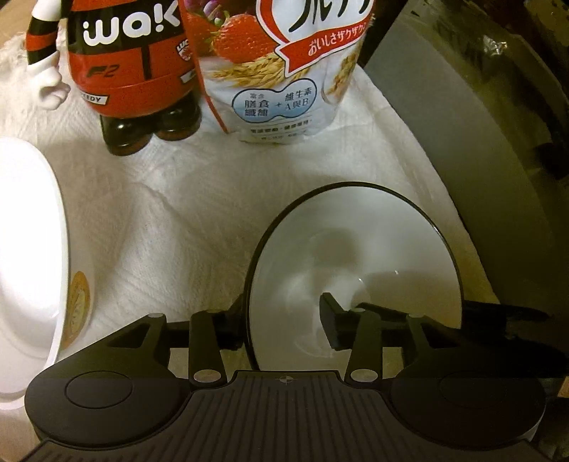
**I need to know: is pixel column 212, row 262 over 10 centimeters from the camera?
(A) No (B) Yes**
B

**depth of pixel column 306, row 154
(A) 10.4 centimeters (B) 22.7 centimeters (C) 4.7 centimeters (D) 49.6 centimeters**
B

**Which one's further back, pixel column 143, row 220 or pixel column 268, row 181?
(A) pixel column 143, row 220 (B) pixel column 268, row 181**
B

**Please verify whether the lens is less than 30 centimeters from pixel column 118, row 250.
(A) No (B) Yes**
B

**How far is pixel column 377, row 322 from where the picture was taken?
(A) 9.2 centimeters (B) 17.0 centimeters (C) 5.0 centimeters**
A

